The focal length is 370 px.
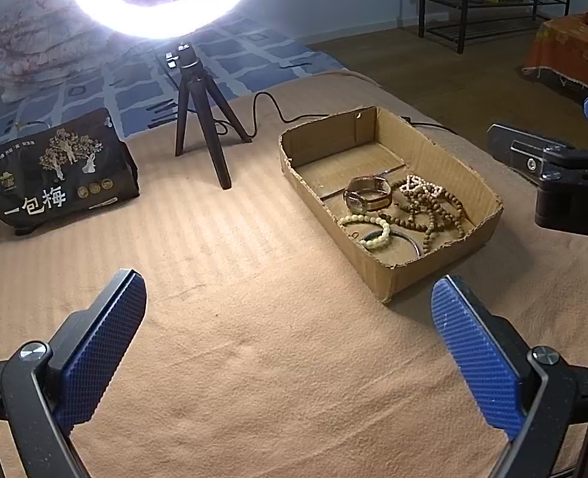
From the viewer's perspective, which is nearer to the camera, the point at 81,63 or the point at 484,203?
the point at 484,203

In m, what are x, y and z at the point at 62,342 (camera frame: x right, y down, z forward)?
(-0.059, 0.030, 0.081)

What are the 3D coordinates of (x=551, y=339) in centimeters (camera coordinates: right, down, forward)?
(26.4, 11.8, 30.9)

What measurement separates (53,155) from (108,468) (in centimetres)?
39.8

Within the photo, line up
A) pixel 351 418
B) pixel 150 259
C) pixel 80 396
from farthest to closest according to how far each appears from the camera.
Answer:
pixel 150 259 > pixel 351 418 > pixel 80 396

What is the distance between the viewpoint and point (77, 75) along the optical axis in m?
0.968

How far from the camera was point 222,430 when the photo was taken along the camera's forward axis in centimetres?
29.1

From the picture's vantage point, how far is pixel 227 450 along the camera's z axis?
0.278m

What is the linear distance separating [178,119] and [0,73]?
854mm

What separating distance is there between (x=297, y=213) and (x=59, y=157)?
0.338 m

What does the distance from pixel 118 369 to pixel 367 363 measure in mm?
240

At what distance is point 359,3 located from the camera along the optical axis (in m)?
1.804

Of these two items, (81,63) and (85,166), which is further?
(81,63)

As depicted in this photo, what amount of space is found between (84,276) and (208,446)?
0.265 m

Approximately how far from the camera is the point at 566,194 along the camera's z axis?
0.107 meters

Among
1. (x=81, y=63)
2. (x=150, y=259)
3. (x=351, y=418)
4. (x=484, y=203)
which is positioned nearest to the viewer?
(x=351, y=418)

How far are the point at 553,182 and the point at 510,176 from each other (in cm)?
45.0

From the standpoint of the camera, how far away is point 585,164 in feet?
0.360

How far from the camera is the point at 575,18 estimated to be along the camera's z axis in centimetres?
122.6

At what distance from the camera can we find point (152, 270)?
42.0cm

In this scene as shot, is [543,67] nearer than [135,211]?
No

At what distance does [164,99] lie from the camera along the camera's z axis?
77.0 centimetres

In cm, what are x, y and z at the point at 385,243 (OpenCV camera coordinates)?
(10.4, 0.7, 41.4)
